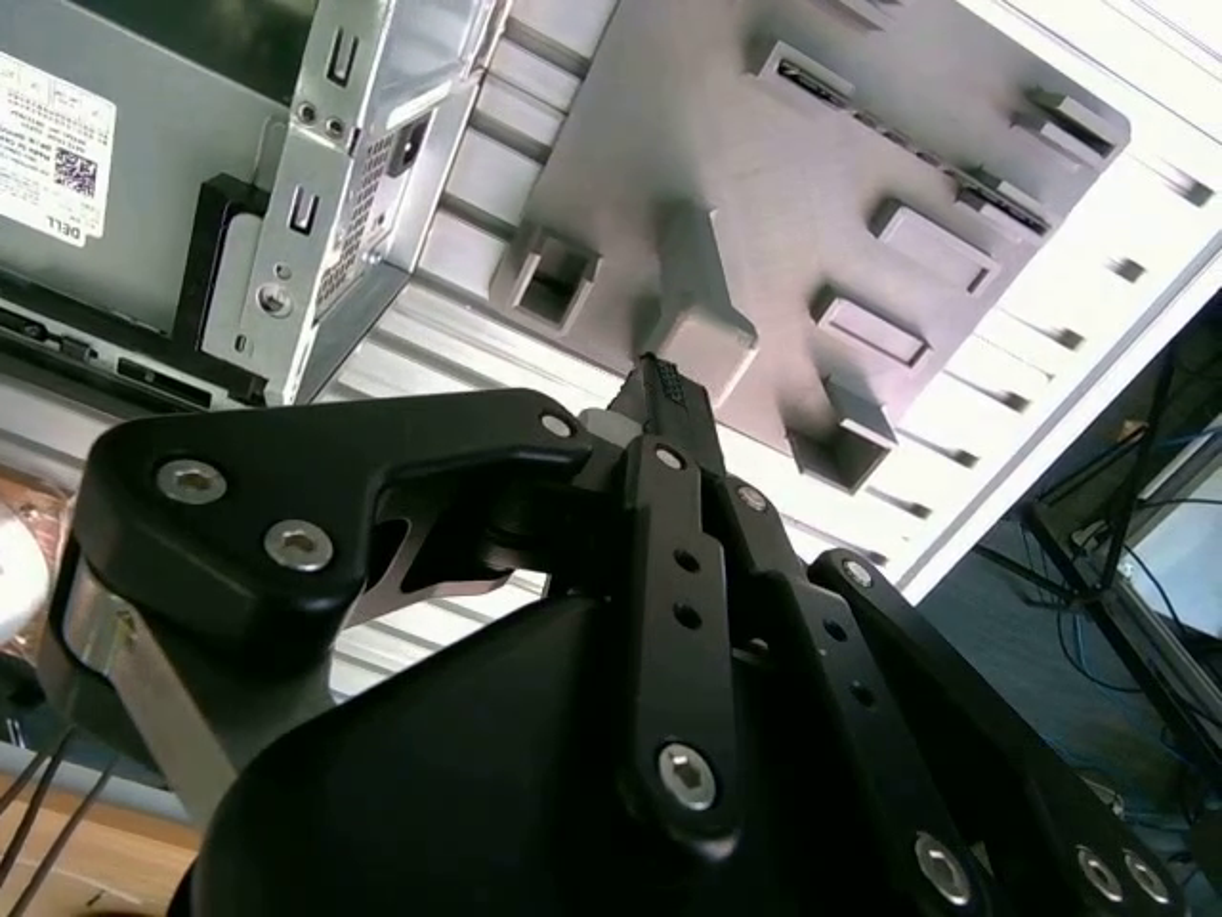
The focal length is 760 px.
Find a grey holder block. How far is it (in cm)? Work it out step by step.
Location: (842, 459)
Endpoints: (813, 476), (871, 401)
Apparent size = √((871 - 813)² + (476 - 401)²) = 95 px
Actual size ≈ 5.0 cm
Depth = focal length · actual size / apparent size = 760 · 5.0 / 95 = 40.0 cm
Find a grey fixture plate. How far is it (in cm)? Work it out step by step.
Location: (673, 123)
Endpoints: (582, 91), (1004, 290)
Apparent size = √((1004 - 582)² + (290 - 91)²) = 467 px
Actual size ≈ 21.5 cm
Depth = focal length · actual size / apparent size = 760 · 21.5 / 467 = 35.0 cm
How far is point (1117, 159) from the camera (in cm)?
33.0
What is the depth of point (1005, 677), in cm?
163.3
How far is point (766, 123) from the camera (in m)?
0.32
